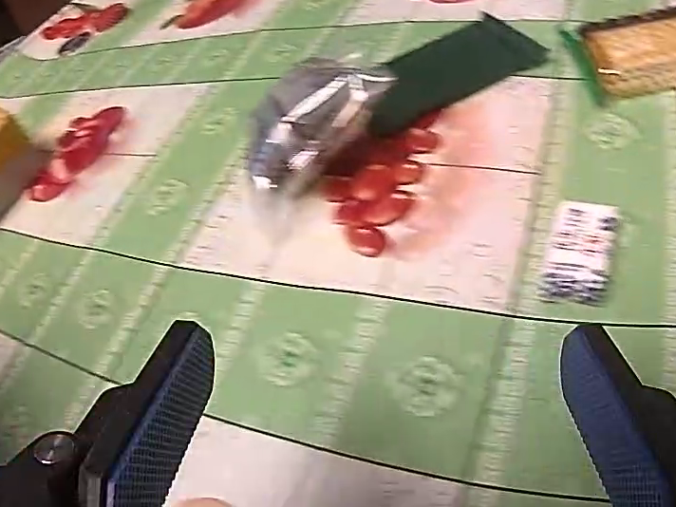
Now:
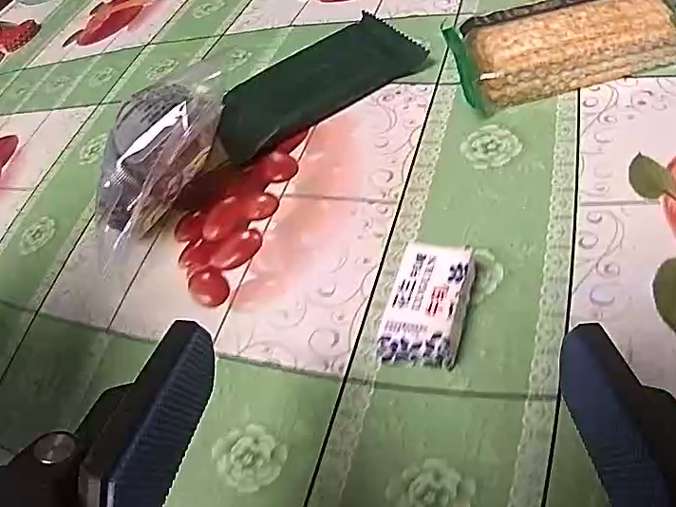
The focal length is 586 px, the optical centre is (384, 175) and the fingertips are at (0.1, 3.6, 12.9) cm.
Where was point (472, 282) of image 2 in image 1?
[615, 235]
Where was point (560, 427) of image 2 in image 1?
out of view
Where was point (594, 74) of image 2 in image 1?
out of view
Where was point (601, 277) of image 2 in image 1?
out of view
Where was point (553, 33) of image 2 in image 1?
[658, 39]
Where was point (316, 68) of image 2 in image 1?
[447, 58]
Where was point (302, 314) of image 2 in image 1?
[463, 263]
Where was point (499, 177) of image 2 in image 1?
[621, 155]
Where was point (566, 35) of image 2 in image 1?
[669, 42]
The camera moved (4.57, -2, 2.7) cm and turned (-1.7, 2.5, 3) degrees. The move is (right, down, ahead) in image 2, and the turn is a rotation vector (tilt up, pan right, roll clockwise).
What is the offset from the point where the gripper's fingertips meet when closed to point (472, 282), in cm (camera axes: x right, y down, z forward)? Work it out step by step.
Match in image 1: (615, 235)
Lens distortion: too large to triangulate
Depth by eye ≈ 17.3 cm
Right of the camera = (x - centre x) × depth / focal length = (472 - 384) × 17.3 / 586 = 2.6 cm
Down from the camera = (y - centre y) × depth / focal length = (282 - 175) × 17.3 / 586 = 3.2 cm
Offset = (right, down, depth) - fingertips = (2.6, 3.2, 17.3) - (0.1, 3.6, 12.9) = (2.5, -0.4, 4.4) cm
Is that point where the fingertips would close? no
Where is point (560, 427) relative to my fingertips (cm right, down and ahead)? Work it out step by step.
Match in image 1: out of view, so can't triangulate
Depth by eye ≈ 13.4 cm
Right of the camera ≈ 4.5 cm
Down from the camera ≈ 6.4 cm
Offset = (right, down, depth) - fingertips = (4.5, 6.4, 13.4) - (0.1, 3.6, 12.9) = (4.4, 2.8, 0.5) cm
Is that point where the fingertips would close? no
